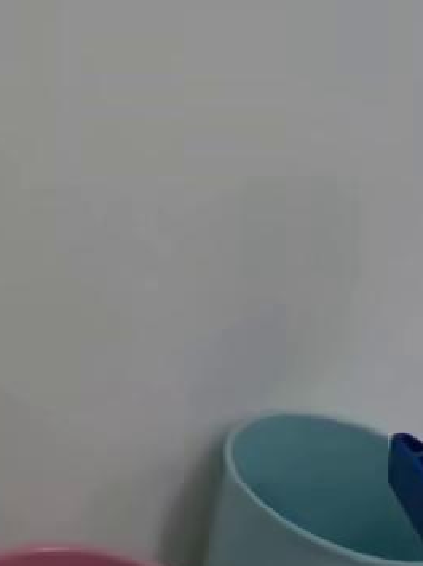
1. Work out how far the point at (x=280, y=143) is from the camera's viewpoint.
40.4 centimeters.
2. Quick check: how far is the point at (x=415, y=0) from the point at (x=133, y=37)?
20.8 centimeters.
3. Distance from camera: which is greater, the point at (x=415, y=0) or the point at (x=56, y=323)?
The point at (x=415, y=0).
4. Which one's further back, the point at (x=96, y=381) or the point at (x=307, y=456)?
The point at (x=307, y=456).
5. Could you tell me how far apart the point at (x=56, y=323) and the point at (x=96, y=381) really are?
4.8 centimeters.
6. How much depth separates the point at (x=133, y=37) from the point at (x=358, y=5)?
6.6 centimeters.
